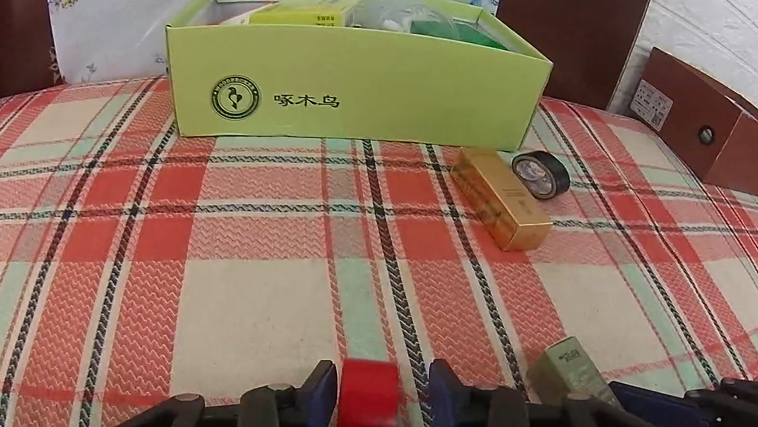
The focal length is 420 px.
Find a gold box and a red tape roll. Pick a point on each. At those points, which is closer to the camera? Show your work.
Gold box: at (513, 217), depth ~ 24.5 cm
Red tape roll: at (369, 385), depth ~ 12.6 cm
Compare the depths: 12.6 < 24.5
Closer to the camera: red tape roll
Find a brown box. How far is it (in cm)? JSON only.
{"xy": [723, 138], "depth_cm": 35.9}
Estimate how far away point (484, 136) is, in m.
0.32
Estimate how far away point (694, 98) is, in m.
0.39
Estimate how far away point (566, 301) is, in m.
0.24
